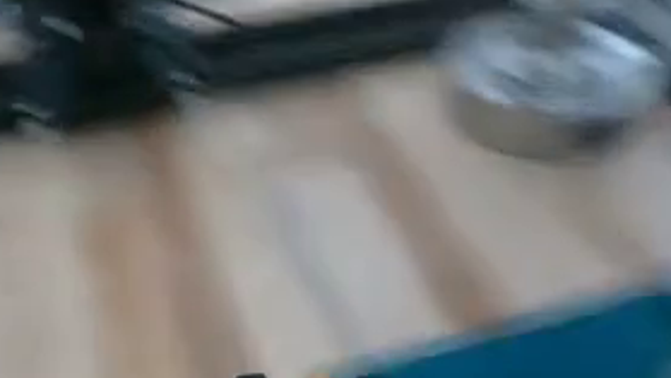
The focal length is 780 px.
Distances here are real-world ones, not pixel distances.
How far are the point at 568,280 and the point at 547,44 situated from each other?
0.163 metres

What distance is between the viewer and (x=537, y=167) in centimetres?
50.7

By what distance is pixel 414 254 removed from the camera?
441mm

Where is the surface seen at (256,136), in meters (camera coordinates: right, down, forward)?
(-0.055, -0.035, 0.535)

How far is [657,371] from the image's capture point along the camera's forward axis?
0.323 metres

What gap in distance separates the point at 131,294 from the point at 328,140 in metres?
0.181

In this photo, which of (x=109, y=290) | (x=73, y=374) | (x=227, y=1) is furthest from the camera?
(x=227, y=1)

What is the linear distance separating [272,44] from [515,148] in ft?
0.672

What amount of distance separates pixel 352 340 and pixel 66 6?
300 millimetres

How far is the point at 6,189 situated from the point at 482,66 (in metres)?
0.321

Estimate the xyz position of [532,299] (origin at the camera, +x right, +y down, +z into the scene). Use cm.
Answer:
(10.0, 5.8, 41.5)

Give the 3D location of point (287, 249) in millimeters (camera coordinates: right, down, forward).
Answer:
(-28, 35, 443)

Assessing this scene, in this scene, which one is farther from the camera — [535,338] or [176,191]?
[176,191]

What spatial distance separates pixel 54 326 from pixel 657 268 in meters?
0.321

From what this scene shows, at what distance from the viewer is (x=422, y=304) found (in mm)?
410

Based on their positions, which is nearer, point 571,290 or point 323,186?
point 571,290

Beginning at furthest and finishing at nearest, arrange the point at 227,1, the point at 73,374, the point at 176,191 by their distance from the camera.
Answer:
the point at 227,1 > the point at 176,191 > the point at 73,374

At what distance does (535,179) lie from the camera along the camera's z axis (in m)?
0.496

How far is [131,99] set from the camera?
542 millimetres

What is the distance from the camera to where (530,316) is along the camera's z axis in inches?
15.96

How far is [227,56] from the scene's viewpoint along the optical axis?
587 millimetres

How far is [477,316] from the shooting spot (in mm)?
404
